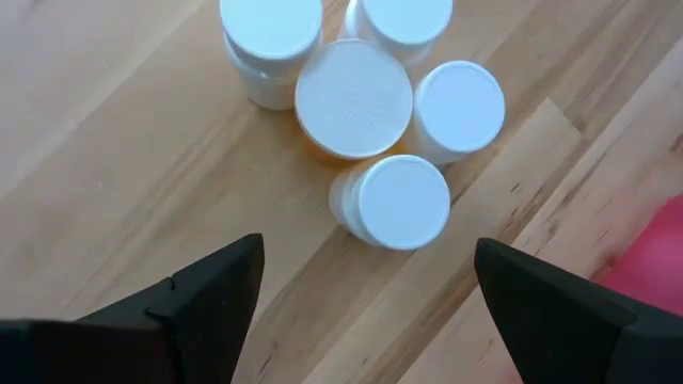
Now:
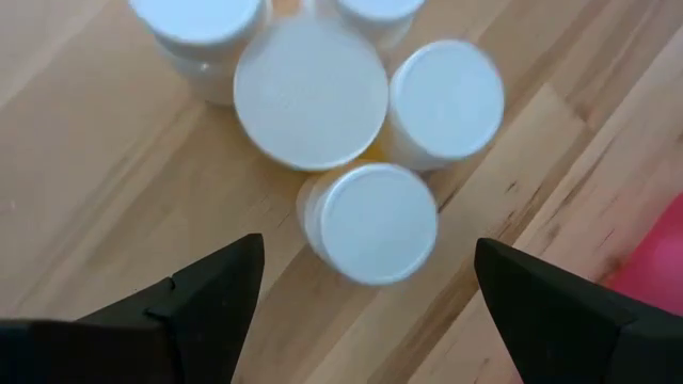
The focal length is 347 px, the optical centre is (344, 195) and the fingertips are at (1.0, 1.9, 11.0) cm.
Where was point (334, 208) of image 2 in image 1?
[369, 189]
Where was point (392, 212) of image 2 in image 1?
[415, 193]
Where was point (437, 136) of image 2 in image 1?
[451, 134]
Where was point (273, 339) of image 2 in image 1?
[306, 310]
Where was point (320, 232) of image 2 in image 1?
[358, 208]
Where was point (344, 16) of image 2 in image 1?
[379, 40]
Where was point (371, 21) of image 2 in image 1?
[401, 44]
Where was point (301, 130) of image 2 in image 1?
[345, 127]
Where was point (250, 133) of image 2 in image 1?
[305, 128]
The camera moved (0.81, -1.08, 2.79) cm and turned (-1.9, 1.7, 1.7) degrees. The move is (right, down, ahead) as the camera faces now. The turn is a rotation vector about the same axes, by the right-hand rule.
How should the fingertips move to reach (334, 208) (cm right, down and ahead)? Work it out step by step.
Match in image 1: (369, 189)
Lens distortion: small
Corrected for the turn = (369, 189) rotated by (1.9, -1.7, -1.7) degrees = (358, 177)
Disparity in y = 177 - 208 = -31 px
Pixels from centre = 177 - 195 = -18 px
Depth = (focal length × move down - pixels from centre × move ahead) / disparity = (347 × (-1.08) - (-18) × 2.79) / (-31) = (-374.76 - (-50.22)) / (-31) = -324.54 / (-31) = 10.5 cm
Right of the camera = (x - centre x) × depth / focal length = (334 - 344) × 10.5 / 347 = -0.3 cm
Down from the camera = (y - centre y) × depth / focal length = (208 - 195) × 10.5 / 347 = 0.4 cm
From the fingertips = (right, down, depth) - fingertips = (-0.3, 0.4, 10.5) - (1.0, 1.9, 11.0) = (-1.3, -1.5, -0.5) cm
Would closing now pinch that exact spot? maybe
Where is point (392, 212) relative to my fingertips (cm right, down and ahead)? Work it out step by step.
Match in image 1: (415, 193)
Lens distortion: small
Corrected for the turn = (415, 193) rotated by (1.9, -1.7, -1.7) degrees = (404, 180)
Disparity in y = 180 - 212 = -32 px
Pixels from centre = 180 - 195 = -15 px
Depth = (focal length × move down - pixels from centre × move ahead) / disparity = (347 × (-1.08) - (-15) × 2.79) / (-32) = (-374.76 - (-41.85)) / (-32) = -332.91 / (-32) = 10.4 cm
Right of the camera = (x - centre x) × depth / focal length = (392 - 344) × 10.4 / 347 = 1.4 cm
Down from the camera = (y - centre y) × depth / focal length = (212 - 195) × 10.4 / 347 = 0.5 cm
From the fingertips = (right, down, depth) - fingertips = (1.4, 0.5, 10.4) - (1.0, 1.9, 11.0) = (0.4, -1.4, -0.6) cm
Would closing now pinch that exact spot? maybe
